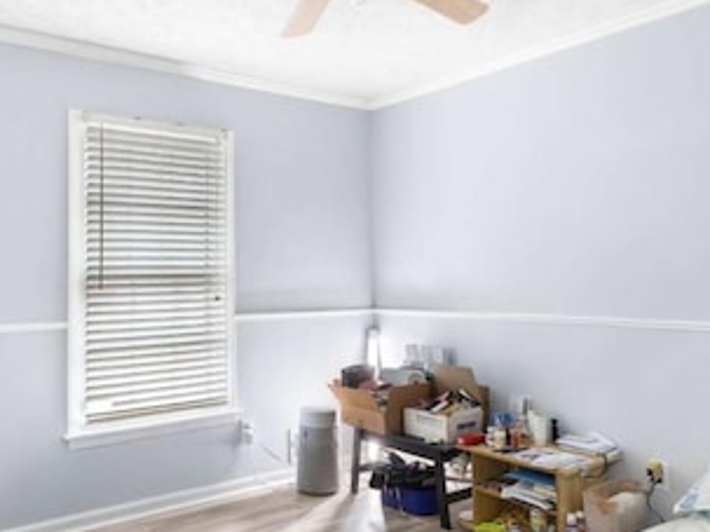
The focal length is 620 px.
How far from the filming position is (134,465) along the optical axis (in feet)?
11.4

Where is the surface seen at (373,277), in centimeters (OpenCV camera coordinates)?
(14, 10, 462)

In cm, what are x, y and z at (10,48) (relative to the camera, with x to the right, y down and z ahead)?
(-176, -111, 322)

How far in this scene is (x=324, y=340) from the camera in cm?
429

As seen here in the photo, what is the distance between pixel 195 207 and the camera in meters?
3.80

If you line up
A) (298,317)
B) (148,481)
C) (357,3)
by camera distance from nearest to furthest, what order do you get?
(357,3), (148,481), (298,317)

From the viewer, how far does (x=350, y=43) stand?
11.4ft

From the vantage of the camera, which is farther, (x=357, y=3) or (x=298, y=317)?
(x=298, y=317)

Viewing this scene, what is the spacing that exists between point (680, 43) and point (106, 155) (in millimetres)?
2978

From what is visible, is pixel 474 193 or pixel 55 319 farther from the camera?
pixel 474 193

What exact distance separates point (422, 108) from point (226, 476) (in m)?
2.71

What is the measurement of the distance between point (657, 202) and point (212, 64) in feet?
8.48

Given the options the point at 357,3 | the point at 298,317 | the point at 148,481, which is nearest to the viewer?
the point at 357,3

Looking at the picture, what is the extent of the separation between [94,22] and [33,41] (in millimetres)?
393

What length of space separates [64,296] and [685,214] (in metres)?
3.15

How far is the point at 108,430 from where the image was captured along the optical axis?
3389 millimetres

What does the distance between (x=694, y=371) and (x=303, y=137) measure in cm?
274

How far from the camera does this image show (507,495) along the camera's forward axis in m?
3.09

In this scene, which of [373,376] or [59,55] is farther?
[373,376]

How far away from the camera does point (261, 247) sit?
13.3 feet

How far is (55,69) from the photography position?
3.34m

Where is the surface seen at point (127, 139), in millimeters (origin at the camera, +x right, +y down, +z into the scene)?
(-1292, -711, 3564)

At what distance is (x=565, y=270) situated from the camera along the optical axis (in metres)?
3.42
